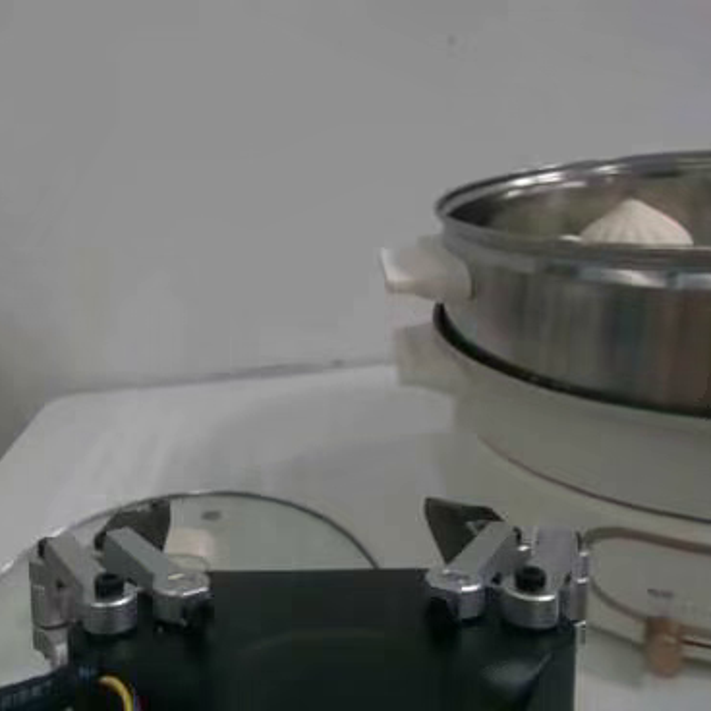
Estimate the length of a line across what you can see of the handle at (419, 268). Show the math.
Real span ≈ 4.9 cm
Opposite edges: (381, 268), (466, 268)
Span in pixels = 466 - 381 = 85 px
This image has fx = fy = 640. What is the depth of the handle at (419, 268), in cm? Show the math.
Depth = focal length * real span / span in pixels = 640 * 4.9 / 85 = 36.9 cm
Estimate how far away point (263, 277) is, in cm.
69.3
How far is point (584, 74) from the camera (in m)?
0.603
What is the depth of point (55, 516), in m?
0.519
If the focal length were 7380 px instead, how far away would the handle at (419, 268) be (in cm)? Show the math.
Depth = focal length * real span / span in pixels = 7380 * 4.9 / 85 = 425.4 cm
